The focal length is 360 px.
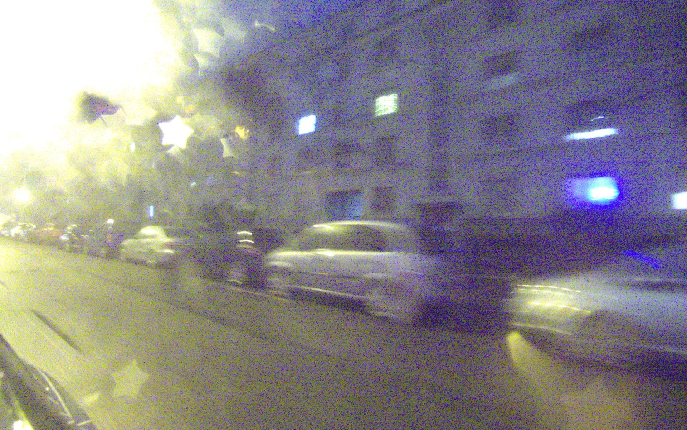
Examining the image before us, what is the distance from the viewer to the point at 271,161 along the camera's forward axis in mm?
29486

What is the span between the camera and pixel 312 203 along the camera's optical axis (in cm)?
2569

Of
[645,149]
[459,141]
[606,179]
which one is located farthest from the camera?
[459,141]

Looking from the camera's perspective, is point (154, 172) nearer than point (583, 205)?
No

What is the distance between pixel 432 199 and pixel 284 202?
485 inches

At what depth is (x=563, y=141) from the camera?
51.0 ft

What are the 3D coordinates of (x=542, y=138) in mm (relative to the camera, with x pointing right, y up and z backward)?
(9232, 3284, -16150)

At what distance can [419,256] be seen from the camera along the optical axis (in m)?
5.32

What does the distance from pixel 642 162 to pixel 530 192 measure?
4.03 metres

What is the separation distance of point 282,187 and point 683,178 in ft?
74.2

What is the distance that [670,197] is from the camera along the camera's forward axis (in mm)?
13264

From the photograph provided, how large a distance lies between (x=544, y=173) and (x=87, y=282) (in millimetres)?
17290

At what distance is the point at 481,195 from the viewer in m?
17.8

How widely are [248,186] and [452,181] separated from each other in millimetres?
18990

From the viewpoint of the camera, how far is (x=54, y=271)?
34.3ft

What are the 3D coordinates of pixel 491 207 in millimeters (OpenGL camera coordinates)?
(7559, 299, -17657)

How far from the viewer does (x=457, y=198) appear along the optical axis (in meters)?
18.7

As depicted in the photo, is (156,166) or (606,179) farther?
(156,166)

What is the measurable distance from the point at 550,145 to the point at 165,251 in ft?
53.1

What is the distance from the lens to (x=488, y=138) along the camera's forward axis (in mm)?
17869

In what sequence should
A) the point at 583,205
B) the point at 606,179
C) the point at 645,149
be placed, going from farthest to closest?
the point at 606,179
the point at 645,149
the point at 583,205

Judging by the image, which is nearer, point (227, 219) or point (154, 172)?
point (227, 219)

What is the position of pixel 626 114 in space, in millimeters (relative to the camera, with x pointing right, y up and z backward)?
(11463, 3838, -14204)
